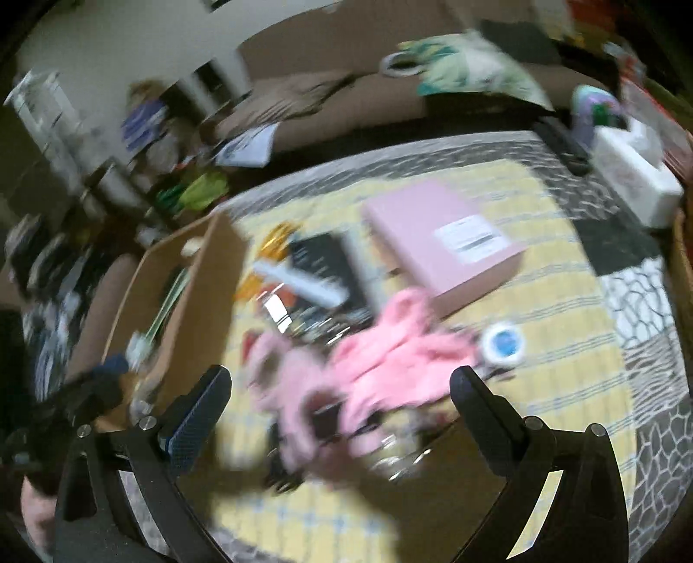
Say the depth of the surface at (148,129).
Around 117 cm.

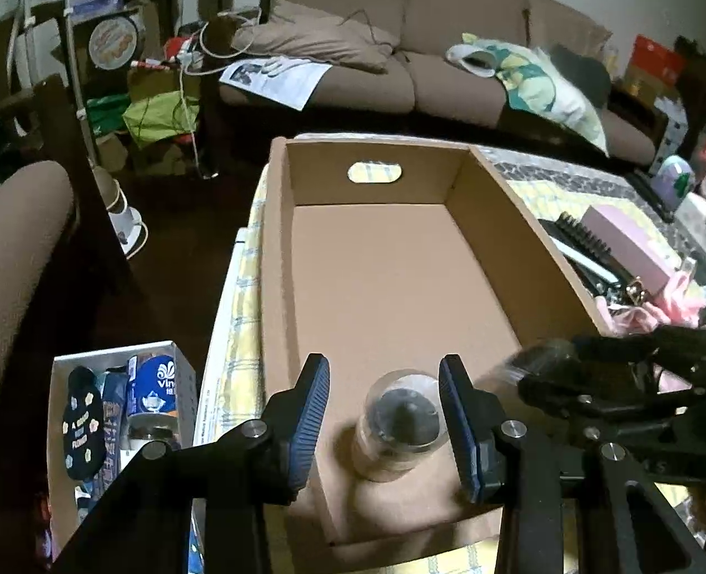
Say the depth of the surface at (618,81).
Around 137 cm.

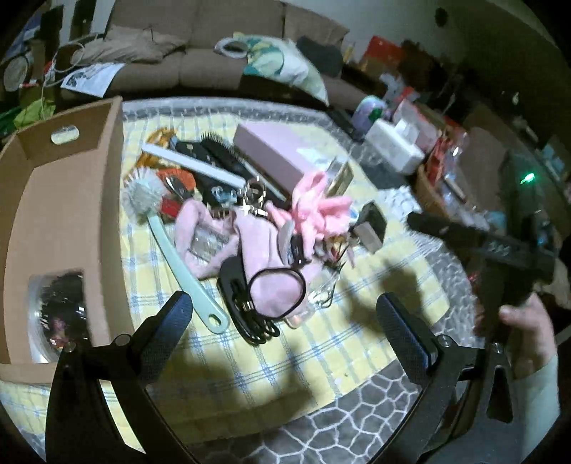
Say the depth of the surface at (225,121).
Around 41 cm.

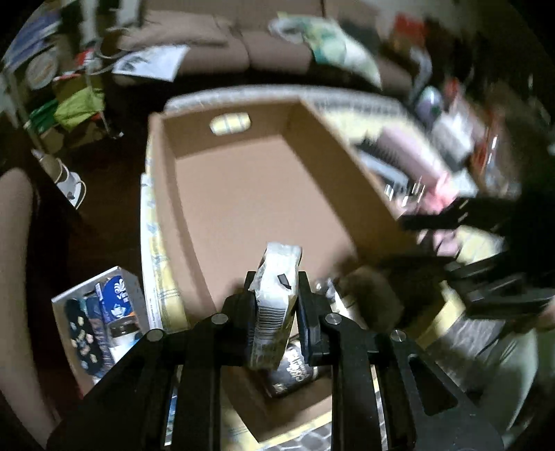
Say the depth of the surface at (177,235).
Around 16 cm.

